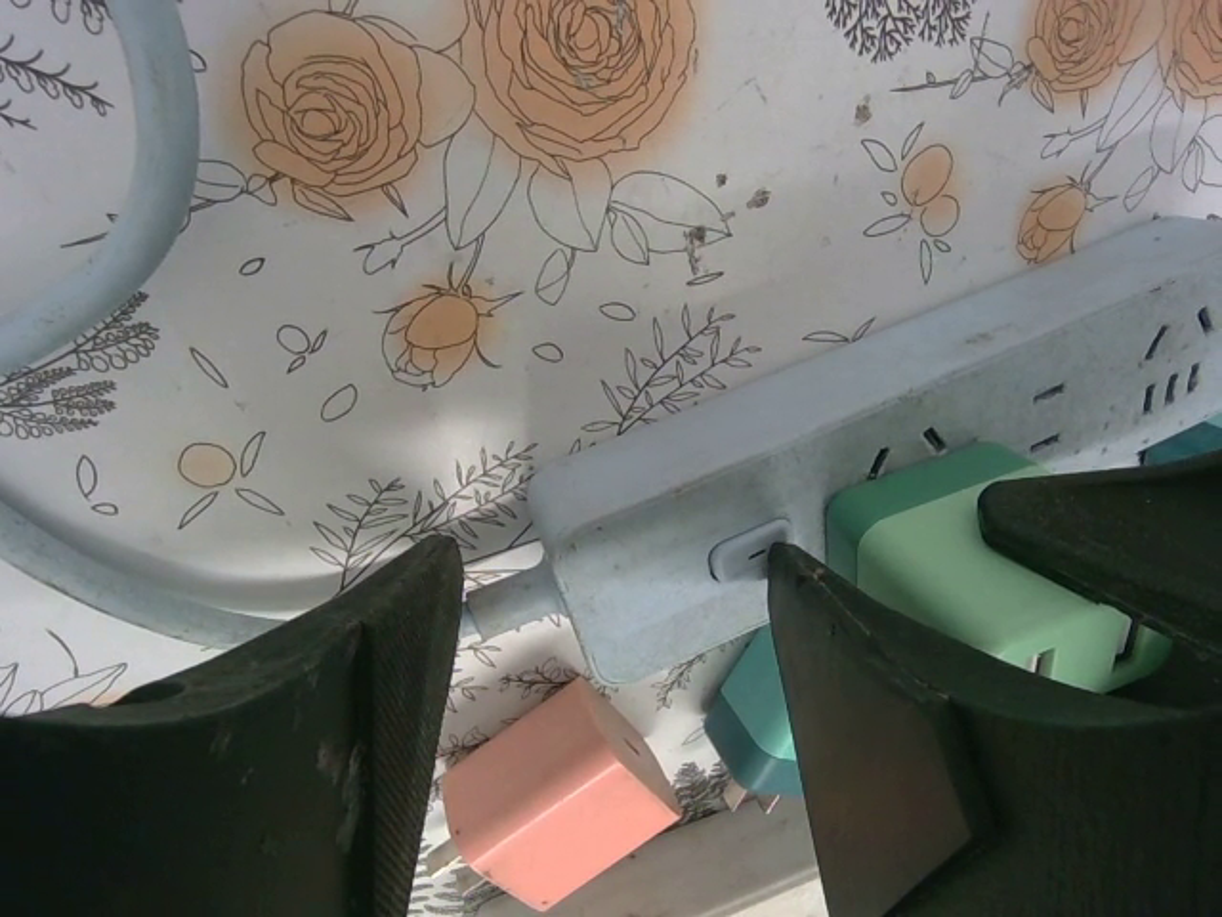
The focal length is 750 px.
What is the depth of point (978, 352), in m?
0.15
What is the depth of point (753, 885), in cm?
20.8
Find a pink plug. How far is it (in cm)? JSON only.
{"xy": [566, 791], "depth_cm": 16.5}
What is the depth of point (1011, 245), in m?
0.17
